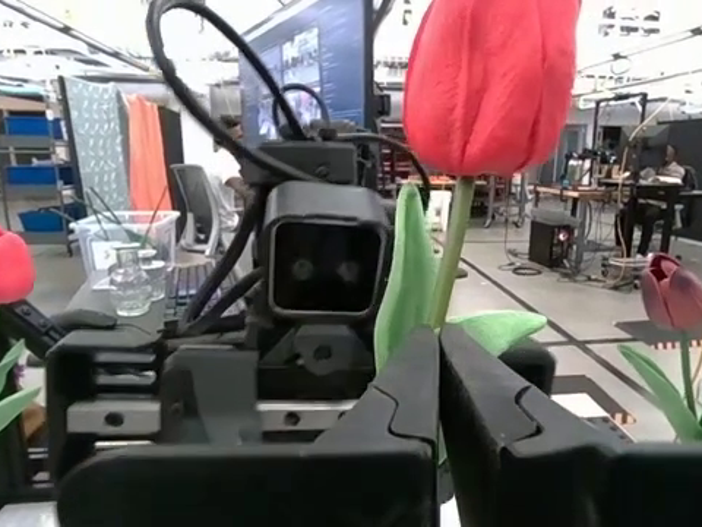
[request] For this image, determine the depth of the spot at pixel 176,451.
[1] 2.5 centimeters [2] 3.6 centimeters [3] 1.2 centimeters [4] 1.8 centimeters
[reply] 2
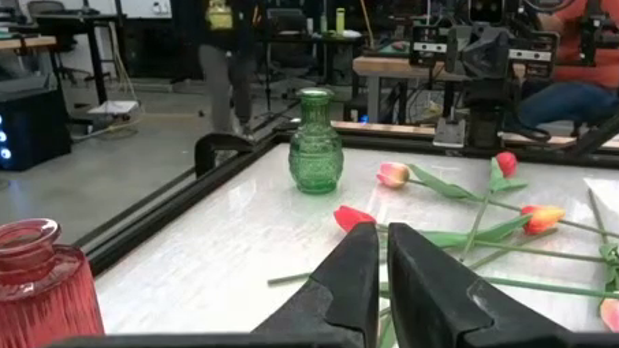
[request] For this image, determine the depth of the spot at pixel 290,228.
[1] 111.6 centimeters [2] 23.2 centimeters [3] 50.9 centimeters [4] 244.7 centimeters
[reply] 3
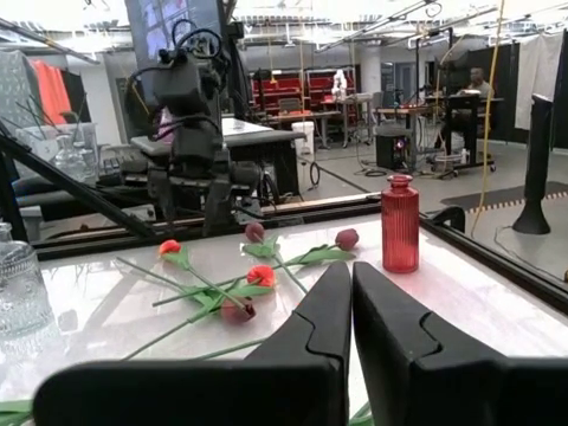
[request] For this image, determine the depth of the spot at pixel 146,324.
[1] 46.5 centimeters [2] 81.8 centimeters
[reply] 1
